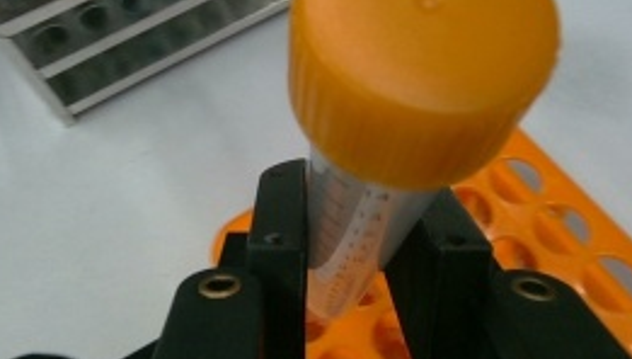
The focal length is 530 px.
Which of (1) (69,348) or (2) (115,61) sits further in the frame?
(2) (115,61)

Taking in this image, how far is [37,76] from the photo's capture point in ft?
0.777

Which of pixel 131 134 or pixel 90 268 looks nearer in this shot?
pixel 90 268

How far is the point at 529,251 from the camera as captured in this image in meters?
0.180

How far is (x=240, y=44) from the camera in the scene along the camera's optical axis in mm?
292

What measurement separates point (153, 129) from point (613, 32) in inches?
9.81

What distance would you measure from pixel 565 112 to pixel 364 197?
23.3 cm

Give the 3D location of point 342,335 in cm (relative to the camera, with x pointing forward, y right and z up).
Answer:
(17.0, 0.8, -5.0)

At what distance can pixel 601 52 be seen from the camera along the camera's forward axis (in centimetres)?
27.9

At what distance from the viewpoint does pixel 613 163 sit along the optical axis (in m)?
0.249

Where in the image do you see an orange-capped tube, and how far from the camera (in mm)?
(410, 90), 41 mm

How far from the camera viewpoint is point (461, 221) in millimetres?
80

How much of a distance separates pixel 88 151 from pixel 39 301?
0.253 ft

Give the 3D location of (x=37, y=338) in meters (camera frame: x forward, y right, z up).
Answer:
(0.222, -0.119, -0.068)

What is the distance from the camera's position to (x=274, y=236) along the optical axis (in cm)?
7.4

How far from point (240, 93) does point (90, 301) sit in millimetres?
125

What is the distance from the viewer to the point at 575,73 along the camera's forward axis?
10.75 inches

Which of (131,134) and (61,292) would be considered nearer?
(61,292)
